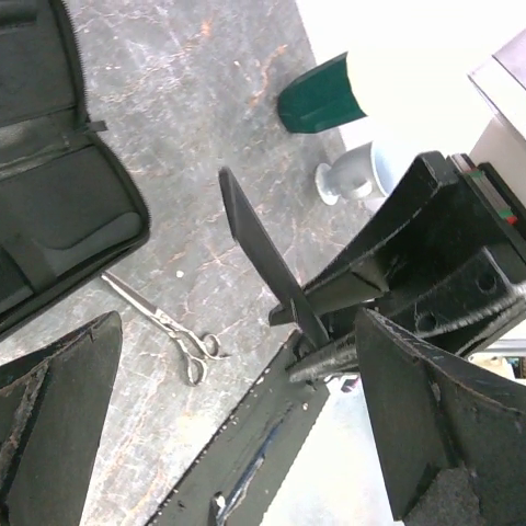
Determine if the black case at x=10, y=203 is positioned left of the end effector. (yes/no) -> yes
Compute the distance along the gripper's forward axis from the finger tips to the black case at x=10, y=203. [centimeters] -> 13.4 cm
